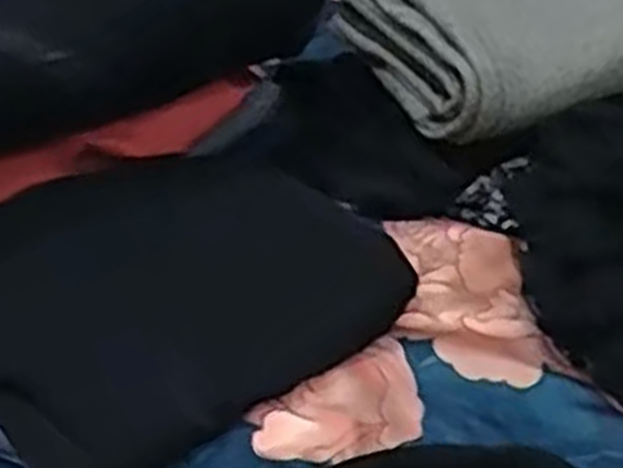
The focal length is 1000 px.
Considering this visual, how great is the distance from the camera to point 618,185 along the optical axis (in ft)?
1.944

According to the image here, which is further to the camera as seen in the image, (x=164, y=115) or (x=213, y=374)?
(x=164, y=115)

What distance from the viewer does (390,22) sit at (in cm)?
78.1

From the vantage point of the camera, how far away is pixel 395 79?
2.706ft

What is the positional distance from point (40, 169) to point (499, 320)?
336 millimetres

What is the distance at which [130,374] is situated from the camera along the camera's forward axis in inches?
25.14

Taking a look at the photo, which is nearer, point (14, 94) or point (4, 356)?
point (4, 356)

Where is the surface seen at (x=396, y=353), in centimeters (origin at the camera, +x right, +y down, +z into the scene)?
(5.4, 7.8, 65.3)

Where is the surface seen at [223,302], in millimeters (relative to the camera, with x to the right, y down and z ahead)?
(-59, 46, 668)

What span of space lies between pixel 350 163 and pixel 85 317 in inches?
11.44

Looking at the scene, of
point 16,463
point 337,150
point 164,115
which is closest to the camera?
point 16,463

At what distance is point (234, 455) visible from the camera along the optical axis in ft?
1.916

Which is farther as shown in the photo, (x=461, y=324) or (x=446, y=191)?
(x=446, y=191)

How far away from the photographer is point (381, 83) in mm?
840

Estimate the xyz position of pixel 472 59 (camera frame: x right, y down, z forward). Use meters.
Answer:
(0.108, -0.118, 0.713)

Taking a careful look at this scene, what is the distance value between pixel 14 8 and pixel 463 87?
12.21 inches

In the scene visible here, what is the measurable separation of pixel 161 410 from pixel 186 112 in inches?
10.08

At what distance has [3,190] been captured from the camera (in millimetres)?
703

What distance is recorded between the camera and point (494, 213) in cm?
77.3

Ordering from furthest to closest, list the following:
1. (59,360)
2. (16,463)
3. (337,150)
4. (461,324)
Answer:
(337,150) → (461,324) → (59,360) → (16,463)

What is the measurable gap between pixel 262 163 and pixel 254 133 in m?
0.026

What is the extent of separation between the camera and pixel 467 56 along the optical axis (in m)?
0.716
